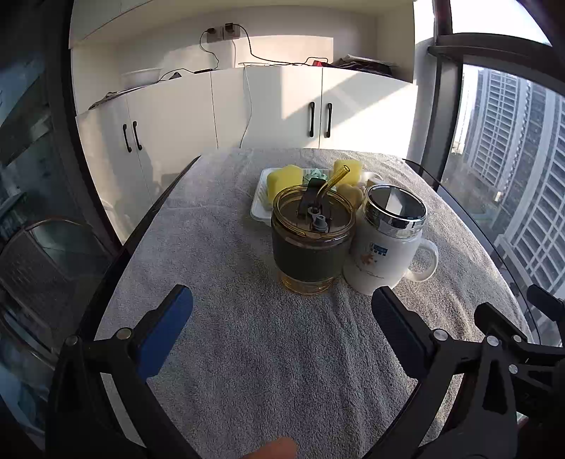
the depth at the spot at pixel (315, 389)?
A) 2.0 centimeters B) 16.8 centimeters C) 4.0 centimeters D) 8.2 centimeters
B)

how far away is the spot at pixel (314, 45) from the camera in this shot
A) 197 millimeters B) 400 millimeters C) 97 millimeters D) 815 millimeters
D)

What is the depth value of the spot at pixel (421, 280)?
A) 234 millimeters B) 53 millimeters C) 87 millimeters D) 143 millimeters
A)

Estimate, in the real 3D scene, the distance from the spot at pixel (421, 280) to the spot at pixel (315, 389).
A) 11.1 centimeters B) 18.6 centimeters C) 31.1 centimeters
B)

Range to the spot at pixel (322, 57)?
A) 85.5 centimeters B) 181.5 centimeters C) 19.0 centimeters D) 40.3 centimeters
A)

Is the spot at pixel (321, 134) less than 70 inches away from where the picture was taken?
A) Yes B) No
A)

